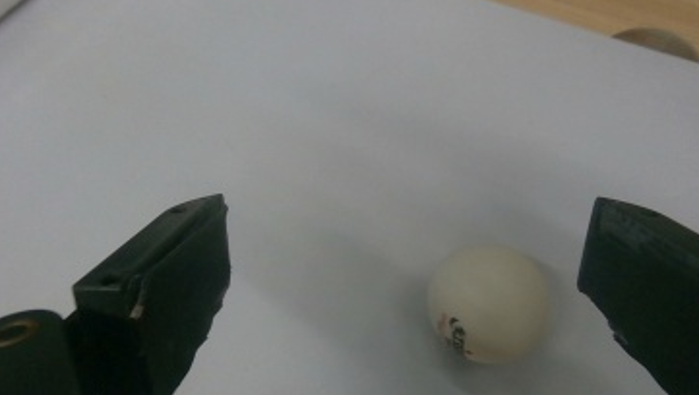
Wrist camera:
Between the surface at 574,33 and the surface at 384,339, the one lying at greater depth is the surface at 574,33.
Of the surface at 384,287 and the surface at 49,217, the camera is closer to the surface at 384,287.
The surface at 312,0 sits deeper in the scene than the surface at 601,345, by 10.3 cm.
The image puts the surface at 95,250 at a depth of 20.1 cm.
